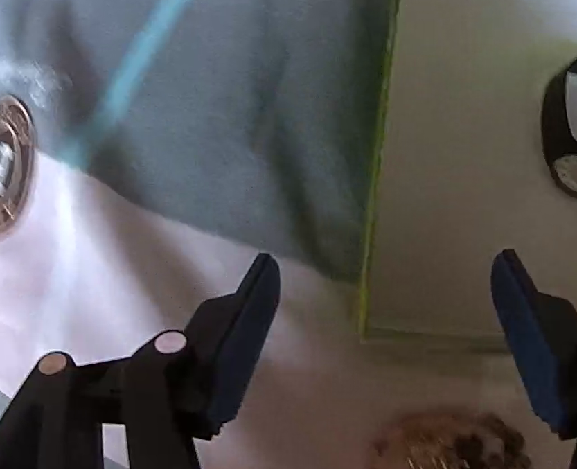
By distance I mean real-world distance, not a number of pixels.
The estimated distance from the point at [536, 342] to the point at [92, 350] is 7.2 in.
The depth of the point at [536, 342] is 3.0 in.
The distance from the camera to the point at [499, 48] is 7.3 in.
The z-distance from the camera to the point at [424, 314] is 6.6 in.
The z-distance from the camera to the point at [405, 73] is 7.4 in.
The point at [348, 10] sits 7.8 in from the camera.
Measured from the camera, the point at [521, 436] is 6.1 in away.
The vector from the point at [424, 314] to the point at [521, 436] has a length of 2.9 in.
